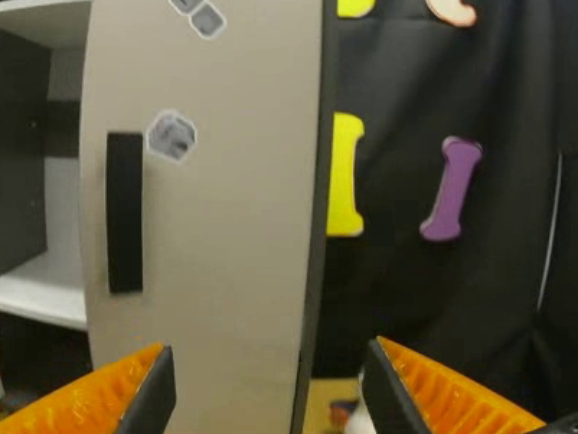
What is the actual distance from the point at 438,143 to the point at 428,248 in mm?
302

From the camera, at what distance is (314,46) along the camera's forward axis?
442mm

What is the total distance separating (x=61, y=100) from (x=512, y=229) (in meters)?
1.168

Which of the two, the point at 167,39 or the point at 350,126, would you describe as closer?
the point at 167,39

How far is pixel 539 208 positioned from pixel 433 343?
0.530m

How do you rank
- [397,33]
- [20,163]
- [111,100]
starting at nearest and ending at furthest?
[111,100], [20,163], [397,33]

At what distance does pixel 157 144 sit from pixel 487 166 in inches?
38.20

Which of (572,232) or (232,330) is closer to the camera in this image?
(232,330)

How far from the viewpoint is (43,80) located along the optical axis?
709mm

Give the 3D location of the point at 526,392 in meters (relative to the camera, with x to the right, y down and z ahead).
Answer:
(0.764, 0.653, 1.227)

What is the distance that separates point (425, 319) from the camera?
1189 millimetres

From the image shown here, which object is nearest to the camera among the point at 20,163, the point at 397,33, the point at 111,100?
the point at 111,100

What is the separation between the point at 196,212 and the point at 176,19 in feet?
0.703

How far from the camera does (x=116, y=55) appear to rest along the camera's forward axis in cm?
36.0

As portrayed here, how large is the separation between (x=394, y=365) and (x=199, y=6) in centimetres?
40.1

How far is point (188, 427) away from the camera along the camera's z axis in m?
0.500

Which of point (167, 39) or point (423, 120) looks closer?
point (167, 39)

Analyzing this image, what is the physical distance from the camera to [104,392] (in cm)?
11.4

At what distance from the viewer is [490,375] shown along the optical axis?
1.270m

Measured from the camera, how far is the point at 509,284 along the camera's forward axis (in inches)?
47.69

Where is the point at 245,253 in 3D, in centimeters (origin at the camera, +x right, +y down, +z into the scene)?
(-4.5, 4.3, 47.4)

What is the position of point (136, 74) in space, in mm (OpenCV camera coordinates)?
(-137, -144, 377)

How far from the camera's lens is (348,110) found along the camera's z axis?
3.324 ft
